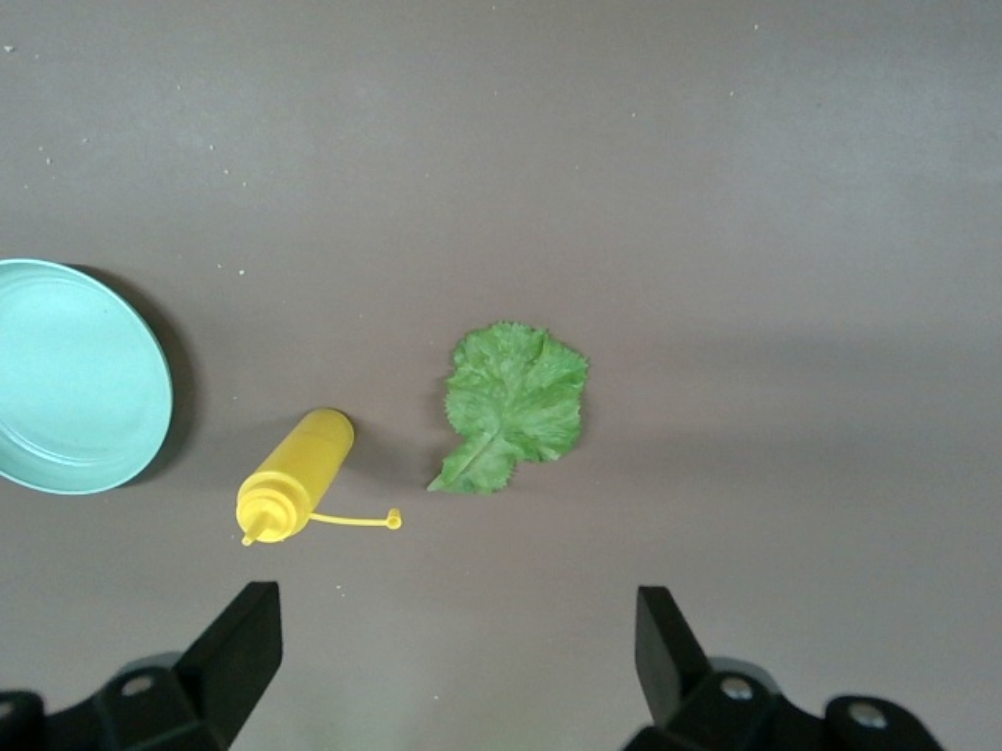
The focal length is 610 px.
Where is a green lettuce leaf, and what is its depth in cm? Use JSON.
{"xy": [514, 402], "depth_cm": 49.7}
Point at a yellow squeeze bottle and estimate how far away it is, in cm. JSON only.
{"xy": [298, 471], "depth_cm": 40.0}
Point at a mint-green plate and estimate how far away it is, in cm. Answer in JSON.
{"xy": [69, 377], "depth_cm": 50.9}
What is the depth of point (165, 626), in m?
0.581
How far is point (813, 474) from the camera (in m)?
0.524
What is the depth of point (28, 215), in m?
0.478
